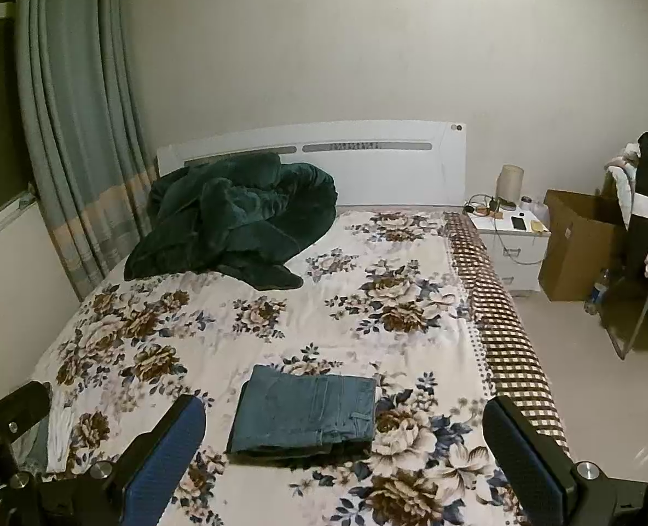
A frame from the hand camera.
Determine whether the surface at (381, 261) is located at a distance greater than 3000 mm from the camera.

No

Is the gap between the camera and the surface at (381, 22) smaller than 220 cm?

Yes

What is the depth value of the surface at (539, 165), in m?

1.746 m

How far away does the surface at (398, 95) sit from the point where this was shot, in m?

1.688 m

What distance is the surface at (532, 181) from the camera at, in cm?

180.7 cm

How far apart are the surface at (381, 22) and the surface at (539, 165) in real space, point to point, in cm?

128.1 cm

